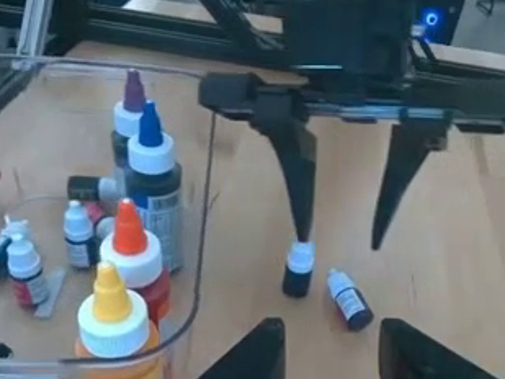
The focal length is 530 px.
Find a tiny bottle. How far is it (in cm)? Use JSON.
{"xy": [25, 262], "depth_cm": 31.2}
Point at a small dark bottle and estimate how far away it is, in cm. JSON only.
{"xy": [301, 250], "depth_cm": 34.4}
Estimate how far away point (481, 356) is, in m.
0.34
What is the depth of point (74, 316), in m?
0.33
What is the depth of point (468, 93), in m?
0.29
